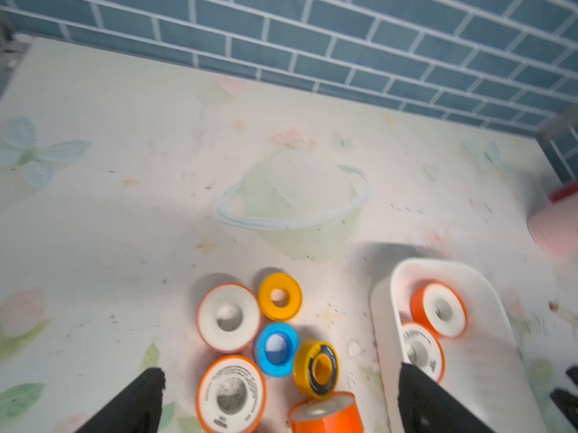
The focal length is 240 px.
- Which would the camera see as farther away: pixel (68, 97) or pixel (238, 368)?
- My answer is pixel (68, 97).
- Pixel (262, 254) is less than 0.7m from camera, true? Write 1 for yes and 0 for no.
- 1
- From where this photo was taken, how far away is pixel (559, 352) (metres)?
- Pixel (559, 352) sits about 0.398m away.
